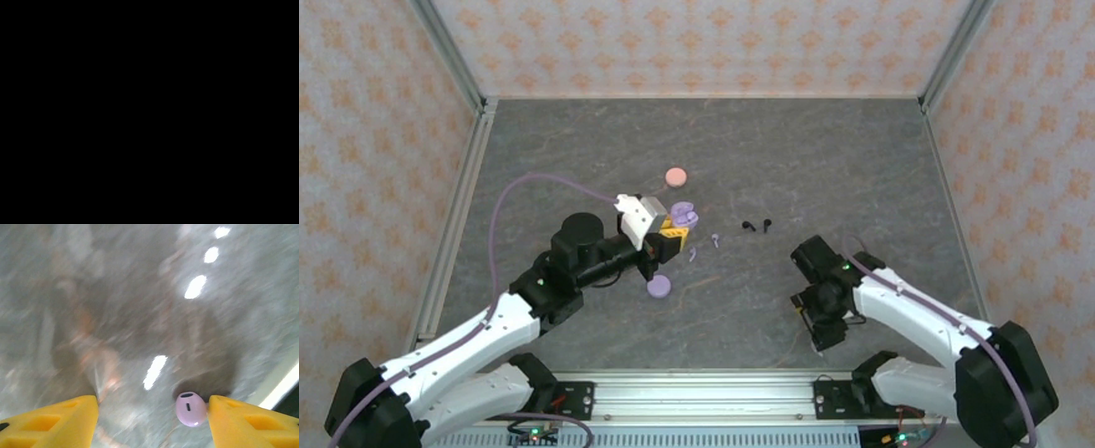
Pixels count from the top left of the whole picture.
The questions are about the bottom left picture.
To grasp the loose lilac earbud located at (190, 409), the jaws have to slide right.
